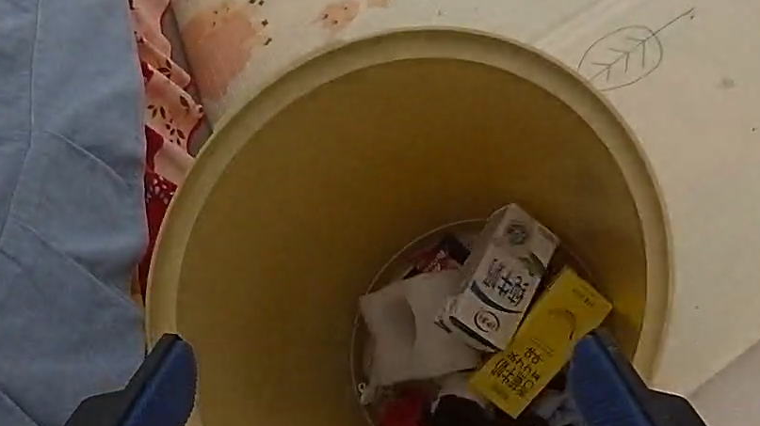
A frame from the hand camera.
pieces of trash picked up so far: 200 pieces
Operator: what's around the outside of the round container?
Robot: there's blue fabric on the left and a pale surface with a leaf drawing on the right.
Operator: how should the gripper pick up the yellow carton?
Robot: grip its sides gently, don't crush it
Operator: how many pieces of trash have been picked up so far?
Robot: 200 pieces
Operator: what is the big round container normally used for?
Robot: holding trash
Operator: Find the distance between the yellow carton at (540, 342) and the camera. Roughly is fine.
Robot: About 43 centimetres
